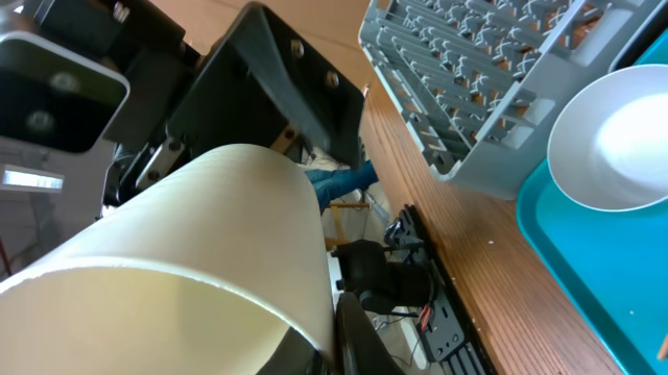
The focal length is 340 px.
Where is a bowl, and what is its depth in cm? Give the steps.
Position in the image: (609, 136)
Endpoints: (607, 75), (607, 210)
Size in pixels = 210 - 75 = 135 px
Actual size ~ 11.5 cm
Distance = focal length * actual size / size in pixels = 340 * 11.5 / 135 = 29.0 cm
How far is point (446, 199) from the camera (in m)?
0.523
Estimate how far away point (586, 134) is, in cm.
31.6
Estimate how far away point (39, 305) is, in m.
0.071
